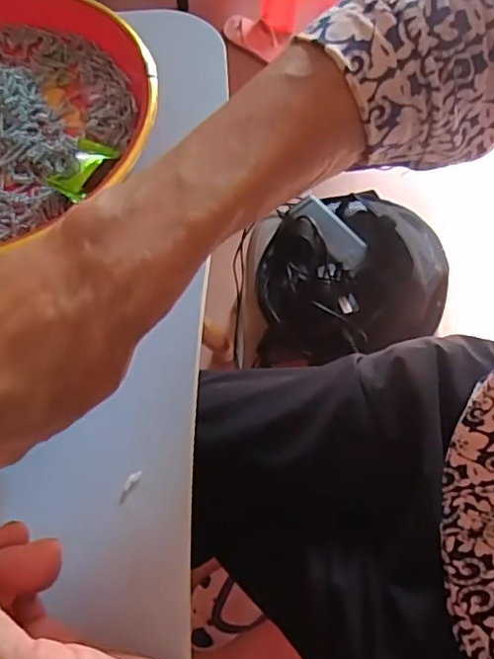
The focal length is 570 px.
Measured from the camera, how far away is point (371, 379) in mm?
434

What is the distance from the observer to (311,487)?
0.412 m

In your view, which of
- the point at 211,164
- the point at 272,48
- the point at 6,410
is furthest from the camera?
the point at 272,48

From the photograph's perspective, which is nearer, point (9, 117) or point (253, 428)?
point (9, 117)

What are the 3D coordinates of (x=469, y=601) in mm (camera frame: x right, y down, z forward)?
(122, 149, 320)

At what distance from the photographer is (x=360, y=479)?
0.402 m

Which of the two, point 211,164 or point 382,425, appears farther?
point 382,425

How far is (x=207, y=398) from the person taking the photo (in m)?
0.448

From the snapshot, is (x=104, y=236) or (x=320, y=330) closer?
(x=104, y=236)

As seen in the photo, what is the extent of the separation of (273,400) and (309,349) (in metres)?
0.277

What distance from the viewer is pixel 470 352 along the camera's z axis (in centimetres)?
42.6

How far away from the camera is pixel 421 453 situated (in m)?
0.384

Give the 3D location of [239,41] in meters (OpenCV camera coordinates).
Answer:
(-0.020, -0.784, 1.557)

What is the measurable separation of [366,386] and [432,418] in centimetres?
5.9

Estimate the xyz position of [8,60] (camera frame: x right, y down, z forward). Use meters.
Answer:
(-0.162, -0.183, 0.383)

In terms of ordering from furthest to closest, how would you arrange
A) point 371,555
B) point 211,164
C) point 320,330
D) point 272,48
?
point 272,48 → point 320,330 → point 371,555 → point 211,164

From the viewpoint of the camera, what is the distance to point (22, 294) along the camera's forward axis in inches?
7.75

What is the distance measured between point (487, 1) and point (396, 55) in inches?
1.67

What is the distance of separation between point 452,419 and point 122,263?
10.73 inches

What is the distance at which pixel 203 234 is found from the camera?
0.679 ft

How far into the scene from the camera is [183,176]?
0.213m

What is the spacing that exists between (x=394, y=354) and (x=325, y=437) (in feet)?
0.265

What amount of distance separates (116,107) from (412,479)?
30.8cm
